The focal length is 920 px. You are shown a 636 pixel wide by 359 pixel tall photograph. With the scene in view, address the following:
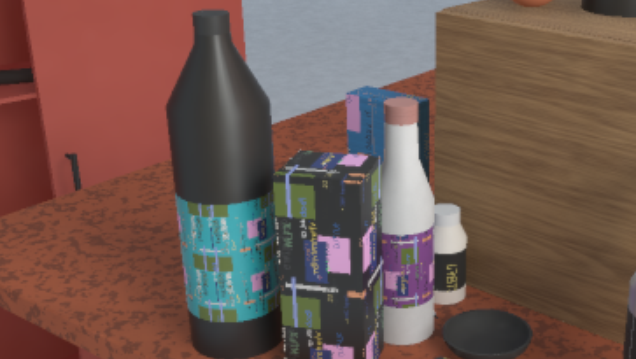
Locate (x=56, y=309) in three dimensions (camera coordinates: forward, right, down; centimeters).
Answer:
(97.8, -26.0, 13.1)

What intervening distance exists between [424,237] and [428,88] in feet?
2.928

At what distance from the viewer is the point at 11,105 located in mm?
1843

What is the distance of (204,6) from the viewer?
1.742m

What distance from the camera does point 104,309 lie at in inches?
38.26

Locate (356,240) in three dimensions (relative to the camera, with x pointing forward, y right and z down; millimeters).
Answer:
(765, 32, 51)

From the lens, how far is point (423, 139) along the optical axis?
1013 mm

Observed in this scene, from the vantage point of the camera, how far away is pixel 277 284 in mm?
868

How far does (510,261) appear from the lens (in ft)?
2.999

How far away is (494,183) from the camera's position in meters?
0.901

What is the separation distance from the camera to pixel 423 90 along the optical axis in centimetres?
168.5

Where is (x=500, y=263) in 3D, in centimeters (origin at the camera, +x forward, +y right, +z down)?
(92.5, 18.5, 8.6)

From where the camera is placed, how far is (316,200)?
763mm
